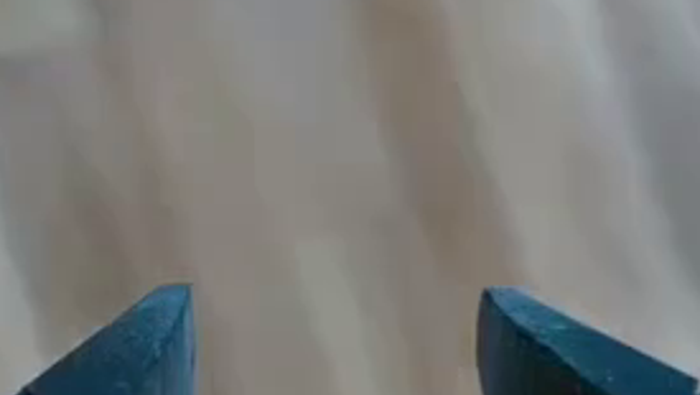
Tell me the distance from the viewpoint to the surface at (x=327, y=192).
Its depth is about 28.4 cm.
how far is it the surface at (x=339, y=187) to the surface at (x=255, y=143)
That's roughly 3.2 cm.
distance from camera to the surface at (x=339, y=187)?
28.6 cm.
